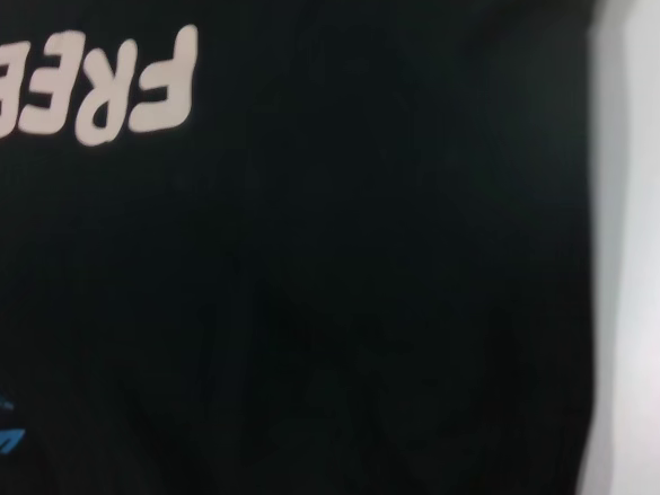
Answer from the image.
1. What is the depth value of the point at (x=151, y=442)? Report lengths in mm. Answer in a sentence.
The range from the camera to the point at (x=151, y=442) is 265 mm.
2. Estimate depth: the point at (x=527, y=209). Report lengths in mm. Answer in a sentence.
The estimated depth of the point at (x=527, y=209) from the camera is 213 mm.
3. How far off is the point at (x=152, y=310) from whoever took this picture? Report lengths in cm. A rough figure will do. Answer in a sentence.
The point at (x=152, y=310) appears at a camera distance of 28 cm.
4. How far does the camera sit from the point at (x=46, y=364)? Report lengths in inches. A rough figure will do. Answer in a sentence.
The distance from the camera to the point at (x=46, y=364) is 12 in.
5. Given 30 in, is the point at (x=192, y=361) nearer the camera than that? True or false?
True
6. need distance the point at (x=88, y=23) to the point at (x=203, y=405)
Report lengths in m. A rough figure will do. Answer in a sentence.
A string stretched from the point at (x=88, y=23) to the point at (x=203, y=405) would measure 0.21 m.
